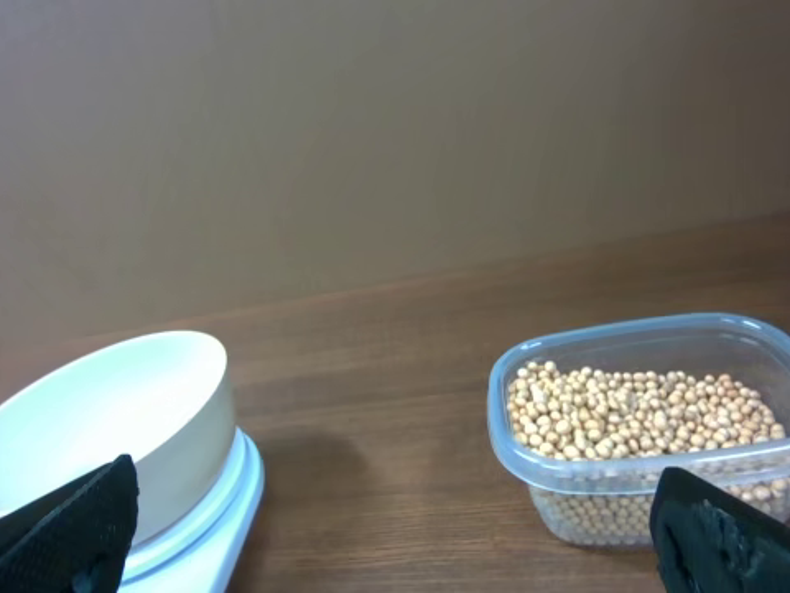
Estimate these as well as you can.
L/R of the white bowl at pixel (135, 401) w.r.t. gripper: left
the white bowl depth along approach from the gripper tips (centimetres): 25.5
gripper lateral delta to the small white scale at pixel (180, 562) (centimetres; positive means right): -12.4
